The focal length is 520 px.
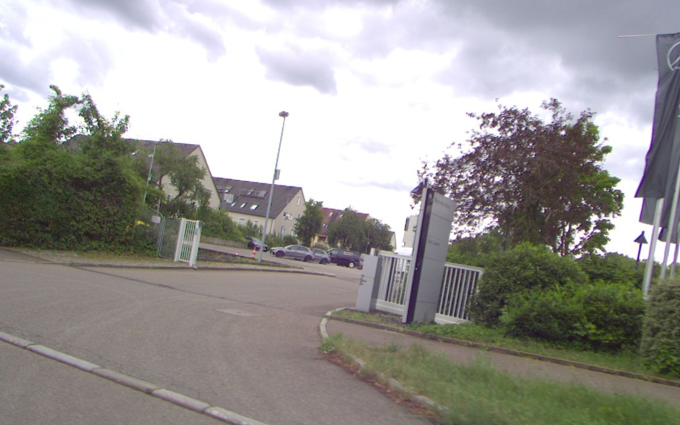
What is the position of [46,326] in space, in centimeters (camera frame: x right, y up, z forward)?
(-428, -161, 745)

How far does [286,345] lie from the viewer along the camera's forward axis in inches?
318

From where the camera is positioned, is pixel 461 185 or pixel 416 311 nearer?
pixel 416 311

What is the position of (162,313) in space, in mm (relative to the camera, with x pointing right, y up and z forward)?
(-3489, -1910, 10014)

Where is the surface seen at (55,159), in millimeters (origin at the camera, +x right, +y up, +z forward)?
(-11333, 1983, 20954)

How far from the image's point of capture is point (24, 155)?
69.0ft

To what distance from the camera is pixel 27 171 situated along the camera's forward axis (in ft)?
66.7

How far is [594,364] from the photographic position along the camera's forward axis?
30.0 feet

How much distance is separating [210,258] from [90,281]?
10.3 m

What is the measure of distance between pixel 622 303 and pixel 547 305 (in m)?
1.42

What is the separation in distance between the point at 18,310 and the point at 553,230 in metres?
12.1

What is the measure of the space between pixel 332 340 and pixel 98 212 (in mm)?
17270

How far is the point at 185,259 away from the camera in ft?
72.9

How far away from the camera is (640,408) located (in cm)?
532

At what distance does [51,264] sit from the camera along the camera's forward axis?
17.9 meters

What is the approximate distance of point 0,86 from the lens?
890 inches

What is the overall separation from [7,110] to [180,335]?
2181cm

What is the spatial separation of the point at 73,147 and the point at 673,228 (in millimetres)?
22721

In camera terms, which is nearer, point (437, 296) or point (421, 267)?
point (421, 267)

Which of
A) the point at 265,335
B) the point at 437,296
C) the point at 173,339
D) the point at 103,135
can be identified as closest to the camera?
the point at 173,339

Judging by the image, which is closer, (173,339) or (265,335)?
(173,339)

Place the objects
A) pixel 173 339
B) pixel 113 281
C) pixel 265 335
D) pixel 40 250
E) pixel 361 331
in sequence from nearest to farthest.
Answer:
pixel 173 339, pixel 265 335, pixel 361 331, pixel 113 281, pixel 40 250

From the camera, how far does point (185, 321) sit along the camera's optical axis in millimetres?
9319
